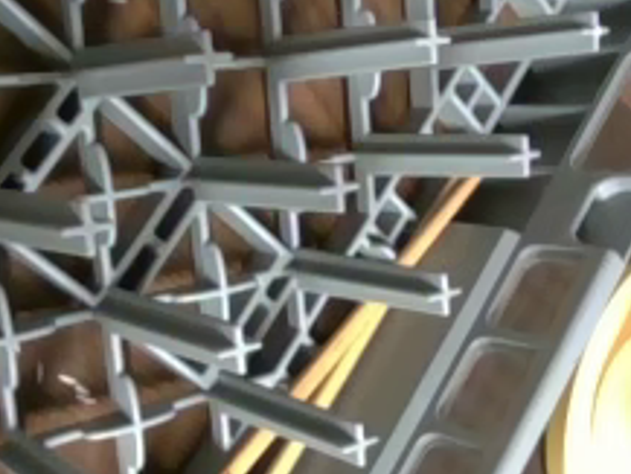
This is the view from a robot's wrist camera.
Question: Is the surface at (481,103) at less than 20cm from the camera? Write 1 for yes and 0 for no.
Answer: 0

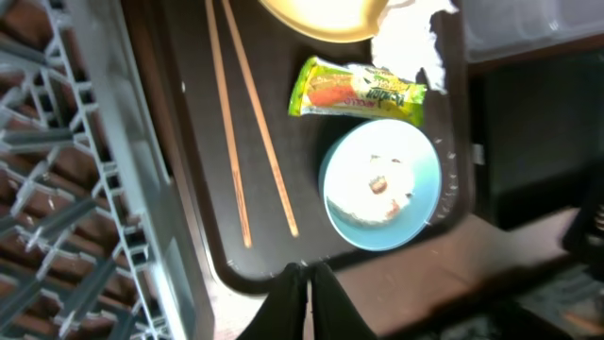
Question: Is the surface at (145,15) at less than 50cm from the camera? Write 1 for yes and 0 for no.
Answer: 1

